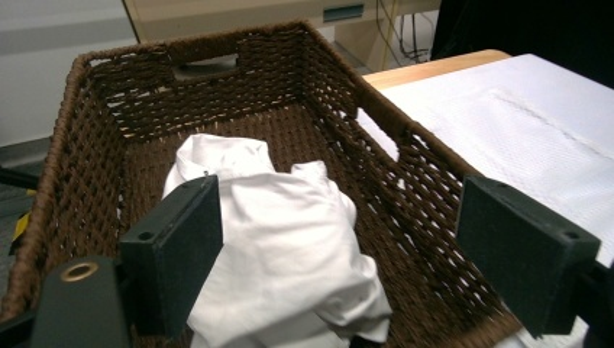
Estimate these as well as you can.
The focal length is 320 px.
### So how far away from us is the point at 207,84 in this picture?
395mm

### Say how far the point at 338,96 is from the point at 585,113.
387mm

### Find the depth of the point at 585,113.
458mm

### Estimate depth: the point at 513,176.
365mm

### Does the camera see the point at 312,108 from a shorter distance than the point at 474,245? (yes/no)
no

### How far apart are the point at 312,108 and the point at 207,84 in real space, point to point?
139mm

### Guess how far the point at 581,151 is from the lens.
396mm

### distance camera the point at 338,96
357mm

